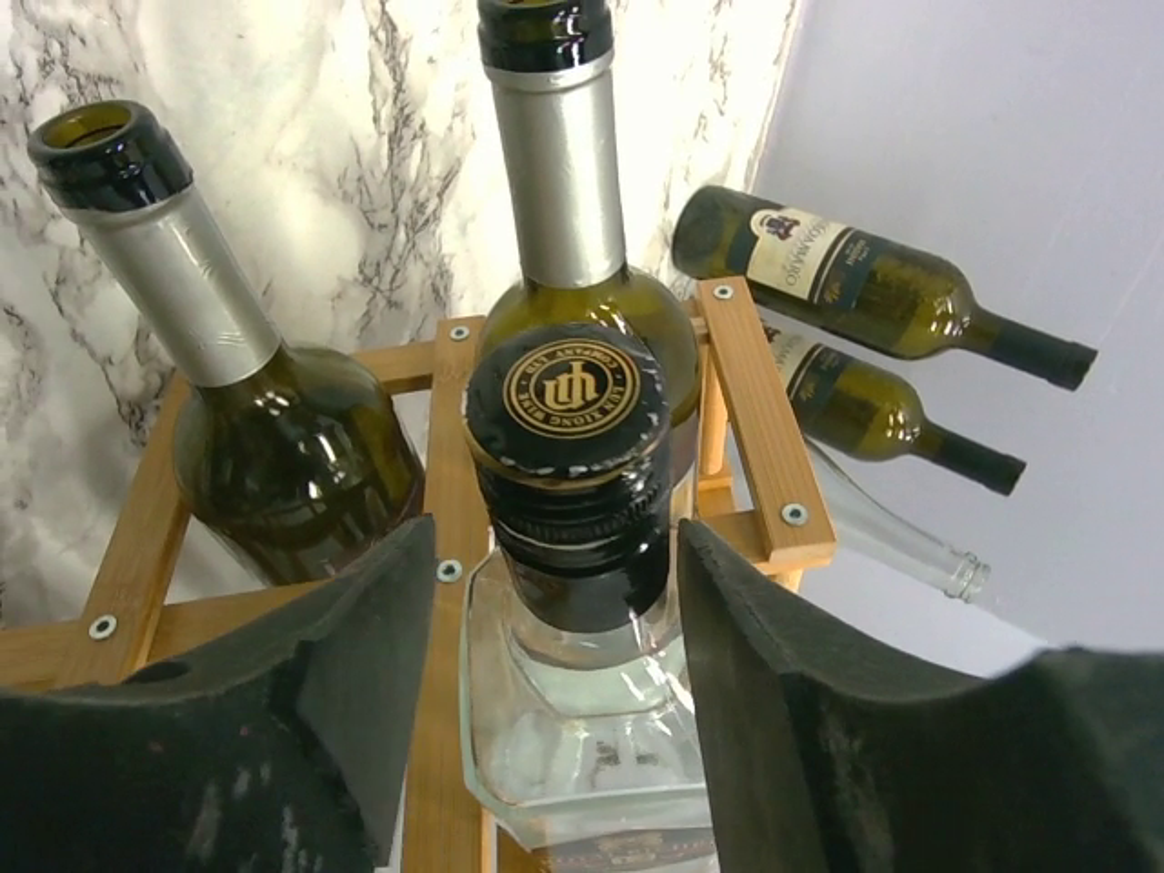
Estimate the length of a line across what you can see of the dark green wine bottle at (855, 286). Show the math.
True size ≈ 29.2 cm
Opposite edges: (677, 227), (1090, 364)
Size in pixels = √((1090 - 677)² + (364 - 227)²) = 435 px
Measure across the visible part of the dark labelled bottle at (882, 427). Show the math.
True size ≈ 6.8 cm
Opposite edges: (868, 461), (903, 381)
Size in pixels = √((903 - 868)² + (461 - 381)²) = 87 px
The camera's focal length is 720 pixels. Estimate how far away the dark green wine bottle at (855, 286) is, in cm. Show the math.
Depth = focal length × true size / size in pixels = 720 × 29.2 / 435 = 48.3 cm
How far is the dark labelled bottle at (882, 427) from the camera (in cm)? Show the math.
Depth = focal length × true size / size in pixels = 720 × 6.8 / 87 = 56.3 cm
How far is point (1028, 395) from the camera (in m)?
0.57
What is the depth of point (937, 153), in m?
0.55
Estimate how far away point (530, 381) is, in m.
0.11
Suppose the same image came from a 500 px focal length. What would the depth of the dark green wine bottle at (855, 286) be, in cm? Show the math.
Depth = focal length × true size / size in pixels = 500 × 29.2 / 435 = 33.6 cm
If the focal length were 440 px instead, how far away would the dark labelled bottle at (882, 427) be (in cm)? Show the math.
Depth = focal length × true size / size in pixels = 440 × 6.8 / 87 = 34.4 cm
